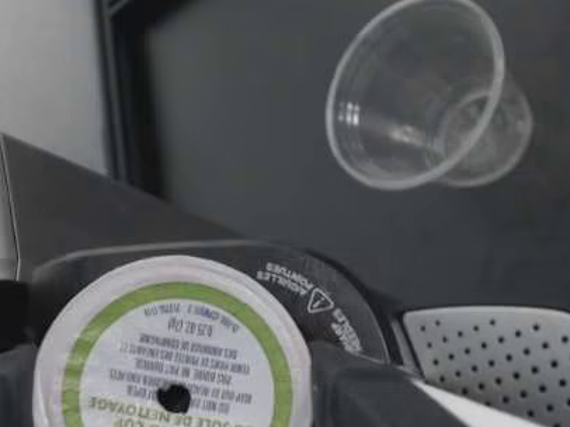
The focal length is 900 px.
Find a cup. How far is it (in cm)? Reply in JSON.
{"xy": [426, 104], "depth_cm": 47.2}
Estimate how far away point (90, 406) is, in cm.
13.2
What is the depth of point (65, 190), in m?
0.298
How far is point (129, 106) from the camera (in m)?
0.646
